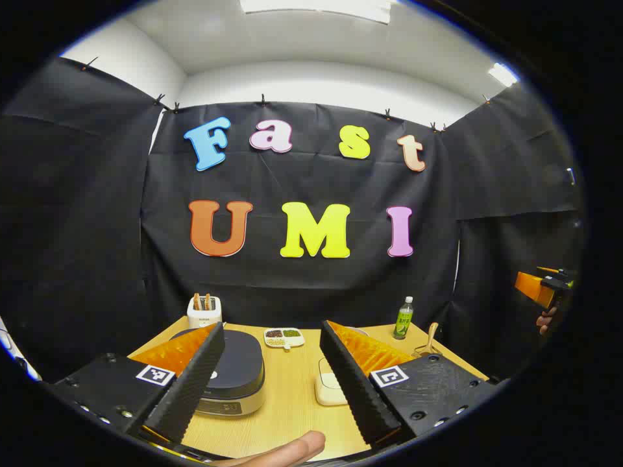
small divided dish pixel - (283,335)
the point at (427,307) range from camera - 1142mm
the point at (176,121) z-depth - 958mm
